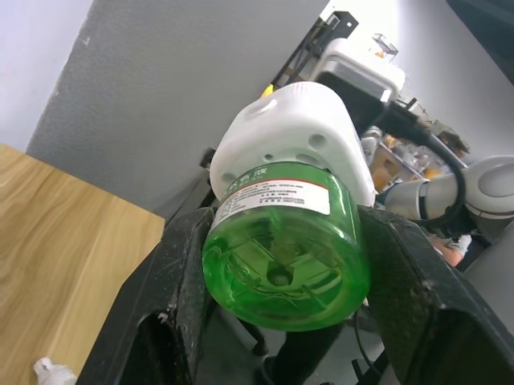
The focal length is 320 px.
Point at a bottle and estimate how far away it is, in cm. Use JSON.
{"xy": [283, 254], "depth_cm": 8.0}
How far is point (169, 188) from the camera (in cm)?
85.0
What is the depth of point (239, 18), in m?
0.660
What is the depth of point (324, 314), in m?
0.087
